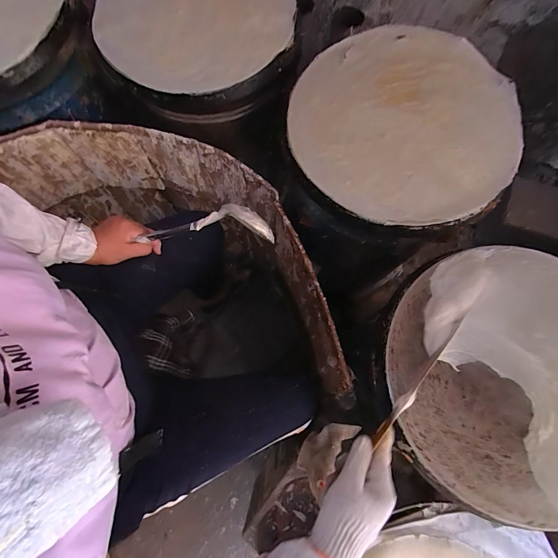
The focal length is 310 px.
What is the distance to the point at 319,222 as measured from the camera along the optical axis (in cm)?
62.5

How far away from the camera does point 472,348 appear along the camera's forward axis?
1.468 ft

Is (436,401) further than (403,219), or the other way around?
(403,219)

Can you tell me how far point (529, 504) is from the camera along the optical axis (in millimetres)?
394

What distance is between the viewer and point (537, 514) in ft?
1.285

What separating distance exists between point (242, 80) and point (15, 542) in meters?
0.660

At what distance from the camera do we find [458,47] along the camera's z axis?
629 millimetres

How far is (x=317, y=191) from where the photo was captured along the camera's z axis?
51.8 centimetres

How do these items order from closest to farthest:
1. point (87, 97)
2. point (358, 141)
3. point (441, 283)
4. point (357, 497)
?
point (357, 497), point (441, 283), point (358, 141), point (87, 97)

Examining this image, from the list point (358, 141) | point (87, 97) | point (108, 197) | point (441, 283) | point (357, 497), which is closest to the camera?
point (357, 497)

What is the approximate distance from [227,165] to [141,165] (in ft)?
0.807

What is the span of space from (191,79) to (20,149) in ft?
1.356

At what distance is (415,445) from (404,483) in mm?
713

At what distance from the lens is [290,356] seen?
3.486 feet

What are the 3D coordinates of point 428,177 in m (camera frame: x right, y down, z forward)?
(0.246, -0.165, 0.517)

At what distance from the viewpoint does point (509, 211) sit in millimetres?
1134

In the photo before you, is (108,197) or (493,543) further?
(108,197)

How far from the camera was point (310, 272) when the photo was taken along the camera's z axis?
0.562 m

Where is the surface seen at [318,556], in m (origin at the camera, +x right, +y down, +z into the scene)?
(0.040, 0.278, 0.291)

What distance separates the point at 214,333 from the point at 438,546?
0.845 m

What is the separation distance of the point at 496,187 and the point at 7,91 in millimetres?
950

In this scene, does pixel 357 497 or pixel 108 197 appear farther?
pixel 108 197

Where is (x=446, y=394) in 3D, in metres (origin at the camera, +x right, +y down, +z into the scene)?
(0.239, 0.165, 0.432)
